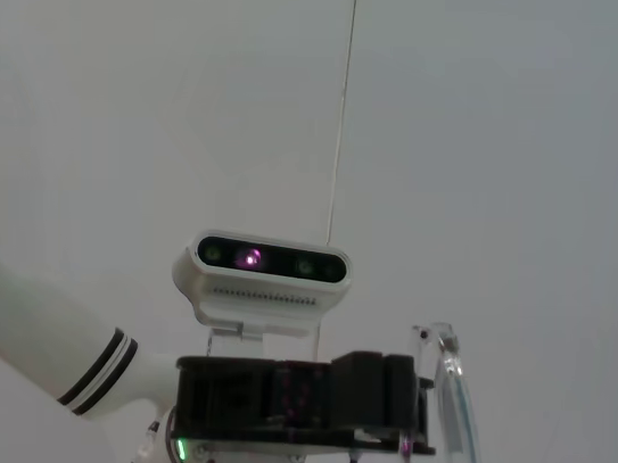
[request] Work out how far pixel column 89, row 258 is from the camera's viewpoint. Don't use digits.
[reply] seven hundred thirty-five millimetres
[request] If I drew a straight line from pixel column 290, row 148 to pixel column 190, row 120, how long would it be? Don't use digits.
[reply] one hundred ten millimetres
[request] Pixel column 27, row 33 — depth? Don't use digits.
[reply] seven hundred twenty-two millimetres
[request] How far off is pixel column 190, row 120 from whoever took this picture? Don't use digits.
[reply] seven hundred thirty-five millimetres
